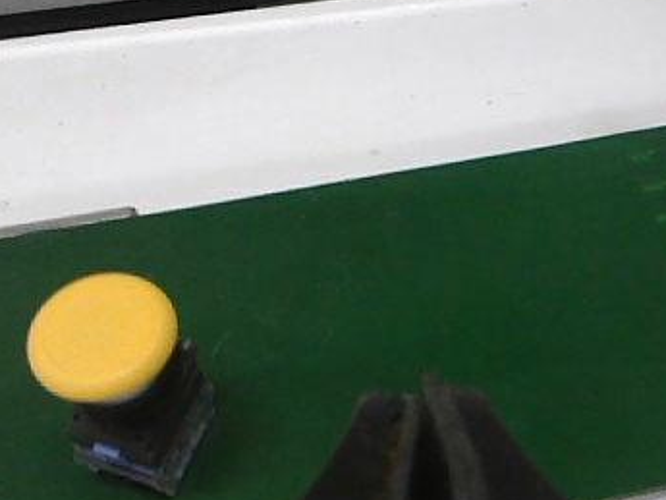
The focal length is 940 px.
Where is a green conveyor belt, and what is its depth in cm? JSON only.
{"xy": [535, 278], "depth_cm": 34.7}
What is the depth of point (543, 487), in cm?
9.1
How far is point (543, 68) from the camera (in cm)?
50.3
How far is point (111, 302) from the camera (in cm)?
26.7
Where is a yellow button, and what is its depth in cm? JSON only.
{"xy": [101, 336], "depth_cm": 26.1}
